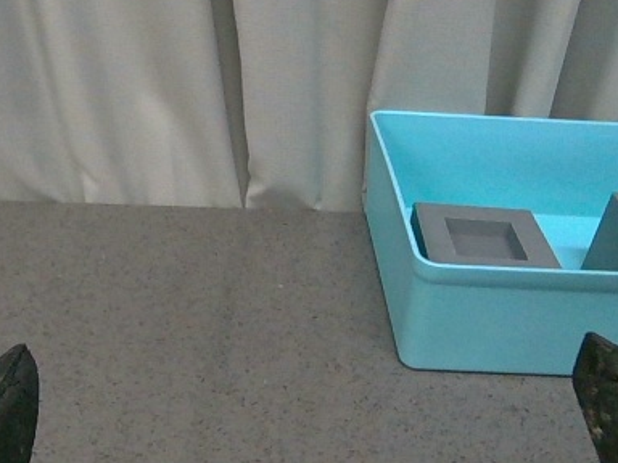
<question>From where this photo was taken, how far away is point (x=219, y=63)? Answer in a sentence.</question>
<answer>The estimated depth of point (x=219, y=63) from the camera is 0.571 m.</answer>
<question>Is point (x=18, y=37) less than 0.9 m out from the lens? Answer yes or no.</question>
<answer>yes</answer>
<question>Find the depth of point (x=393, y=87). Answer in a sentence.</question>
<answer>Point (x=393, y=87) has a depth from the camera of 0.596 m.</answer>
<question>Find which of point (x=97, y=5) and point (x=486, y=270) lies farther from the camera. Answer in a sentence.</question>
<answer>Between point (x=97, y=5) and point (x=486, y=270), the greater distance from the camera belongs to point (x=97, y=5).</answer>
<question>How far are point (x=97, y=5) and point (x=61, y=235) from each other? Answer in a sentence.</question>
<answer>A straight line from point (x=97, y=5) to point (x=61, y=235) would be 0.210 m long.</answer>
<question>Give me the depth of point (x=195, y=232). Answer in a sentence.</question>
<answer>The camera's distance to point (x=195, y=232) comes out to 0.605 m.</answer>
<question>I'd like the distance from the camera to point (x=61, y=235). Answer in a sentence.</question>
<answer>By my estimate, point (x=61, y=235) is 0.583 m from the camera.</answer>
